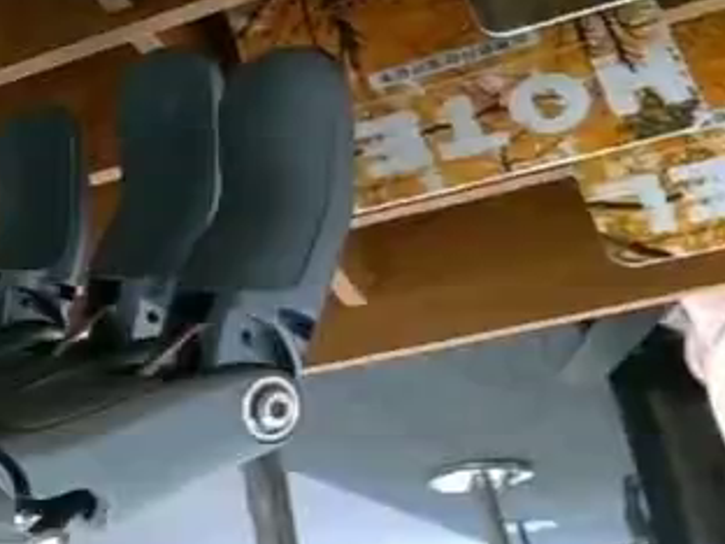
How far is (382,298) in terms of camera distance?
0.754ft

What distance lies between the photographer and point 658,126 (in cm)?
18.0

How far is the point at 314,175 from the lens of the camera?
0.432 ft

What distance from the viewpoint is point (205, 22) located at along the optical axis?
0.19 meters

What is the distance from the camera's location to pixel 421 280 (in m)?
0.23

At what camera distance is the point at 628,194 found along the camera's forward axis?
0.658 ft

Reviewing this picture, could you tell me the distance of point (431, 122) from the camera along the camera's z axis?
18.3 centimetres

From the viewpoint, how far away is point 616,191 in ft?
0.66

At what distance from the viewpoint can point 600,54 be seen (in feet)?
0.60

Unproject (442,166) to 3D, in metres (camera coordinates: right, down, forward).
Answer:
(0.013, -0.019, 0.182)
